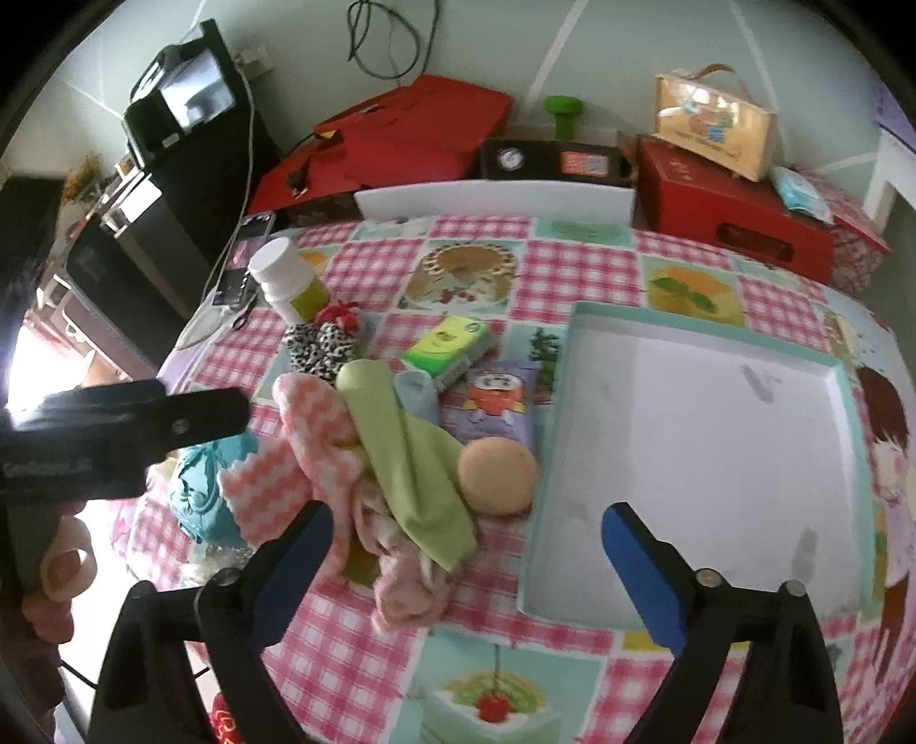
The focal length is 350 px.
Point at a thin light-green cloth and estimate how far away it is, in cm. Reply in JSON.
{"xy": [411, 455], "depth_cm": 21.4}
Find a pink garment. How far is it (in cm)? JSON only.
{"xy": [313, 460], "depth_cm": 19.2}
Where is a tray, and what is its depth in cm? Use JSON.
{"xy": [730, 435], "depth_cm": 21.2}
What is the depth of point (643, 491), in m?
0.209
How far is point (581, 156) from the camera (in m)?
0.344
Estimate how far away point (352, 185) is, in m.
0.472
